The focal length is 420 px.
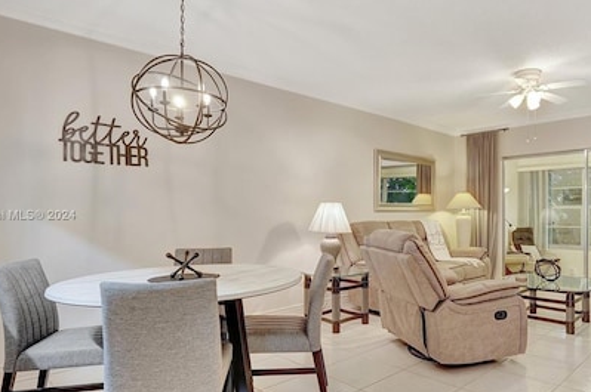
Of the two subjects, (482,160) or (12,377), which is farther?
(482,160)

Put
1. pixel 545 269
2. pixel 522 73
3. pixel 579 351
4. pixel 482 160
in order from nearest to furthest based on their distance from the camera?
pixel 579 351, pixel 522 73, pixel 545 269, pixel 482 160

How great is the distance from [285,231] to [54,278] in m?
2.07

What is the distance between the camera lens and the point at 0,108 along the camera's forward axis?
318cm

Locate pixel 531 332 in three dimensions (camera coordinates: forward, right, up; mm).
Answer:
(3668, 2247, -1301)

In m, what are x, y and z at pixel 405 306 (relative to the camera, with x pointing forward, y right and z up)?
(3.22, 0.88, -0.89)

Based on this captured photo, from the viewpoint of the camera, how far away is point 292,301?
4.64 meters

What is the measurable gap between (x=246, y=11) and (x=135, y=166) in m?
1.54

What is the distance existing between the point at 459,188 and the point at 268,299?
157 inches

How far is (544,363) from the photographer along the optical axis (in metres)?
2.90

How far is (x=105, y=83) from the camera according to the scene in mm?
3572

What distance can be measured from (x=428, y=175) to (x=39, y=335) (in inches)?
206

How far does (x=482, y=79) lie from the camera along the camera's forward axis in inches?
162

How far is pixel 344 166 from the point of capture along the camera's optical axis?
5.19m

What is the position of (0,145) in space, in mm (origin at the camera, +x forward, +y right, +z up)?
(3165, -1914, 321)

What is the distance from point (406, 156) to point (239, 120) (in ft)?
8.86

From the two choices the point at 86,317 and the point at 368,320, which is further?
the point at 368,320

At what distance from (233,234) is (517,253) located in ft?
14.7

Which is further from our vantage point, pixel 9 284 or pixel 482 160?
pixel 482 160

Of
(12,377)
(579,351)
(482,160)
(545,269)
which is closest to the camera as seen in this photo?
(12,377)

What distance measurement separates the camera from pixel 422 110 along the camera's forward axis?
5.51 m

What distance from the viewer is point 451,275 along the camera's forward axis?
14.3 ft

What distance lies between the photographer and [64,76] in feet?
11.2
